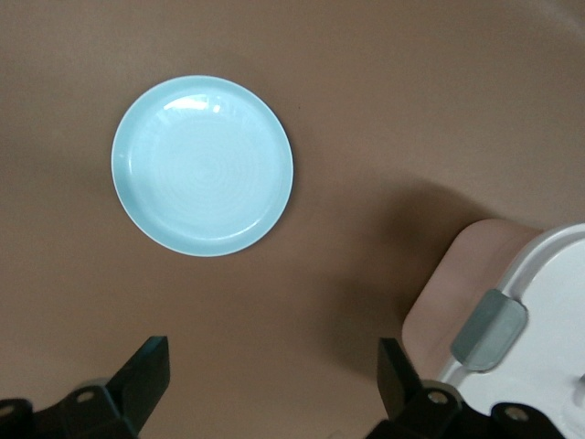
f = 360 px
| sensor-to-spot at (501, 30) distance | 37.3cm |
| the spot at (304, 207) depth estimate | 40.1cm |
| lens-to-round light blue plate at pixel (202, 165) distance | 37.8cm |
